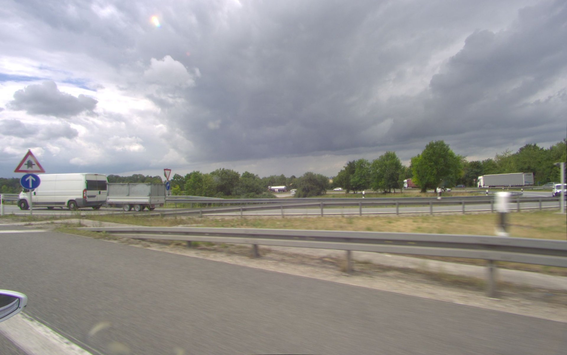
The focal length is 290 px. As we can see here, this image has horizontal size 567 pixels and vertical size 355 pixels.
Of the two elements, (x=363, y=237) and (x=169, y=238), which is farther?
(x=363, y=237)

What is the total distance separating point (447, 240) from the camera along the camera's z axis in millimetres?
8283

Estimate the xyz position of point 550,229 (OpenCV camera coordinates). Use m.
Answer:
(9.25, 1.53, 10.06)

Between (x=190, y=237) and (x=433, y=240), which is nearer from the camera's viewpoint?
(x=190, y=237)

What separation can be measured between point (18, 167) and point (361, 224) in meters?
15.8

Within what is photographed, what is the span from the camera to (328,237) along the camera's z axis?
29.9 feet

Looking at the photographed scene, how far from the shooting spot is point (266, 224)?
11918 millimetres

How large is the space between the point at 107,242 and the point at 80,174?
1477 cm

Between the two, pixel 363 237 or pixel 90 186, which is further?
pixel 90 186

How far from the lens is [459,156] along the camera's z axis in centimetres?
7430

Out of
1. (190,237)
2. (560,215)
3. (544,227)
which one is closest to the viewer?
(190,237)

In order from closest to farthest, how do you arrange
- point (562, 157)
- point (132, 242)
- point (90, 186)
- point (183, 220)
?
point (132, 242) < point (183, 220) < point (90, 186) < point (562, 157)

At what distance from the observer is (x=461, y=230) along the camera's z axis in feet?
32.7

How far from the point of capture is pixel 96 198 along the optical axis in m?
19.1

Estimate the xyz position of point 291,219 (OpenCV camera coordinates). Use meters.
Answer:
(0.36, 1.60, 13.09)

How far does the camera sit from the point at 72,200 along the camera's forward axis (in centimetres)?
1916

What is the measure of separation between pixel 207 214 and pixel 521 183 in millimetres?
88639

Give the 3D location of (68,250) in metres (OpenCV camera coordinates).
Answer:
(-4.99, 1.49, 6.70)

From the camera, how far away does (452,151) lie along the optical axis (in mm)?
74646

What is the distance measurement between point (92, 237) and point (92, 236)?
0.23 meters

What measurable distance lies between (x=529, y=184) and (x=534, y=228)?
81.9m

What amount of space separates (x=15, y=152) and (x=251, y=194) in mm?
58642

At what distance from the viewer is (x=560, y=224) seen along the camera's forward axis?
1113cm
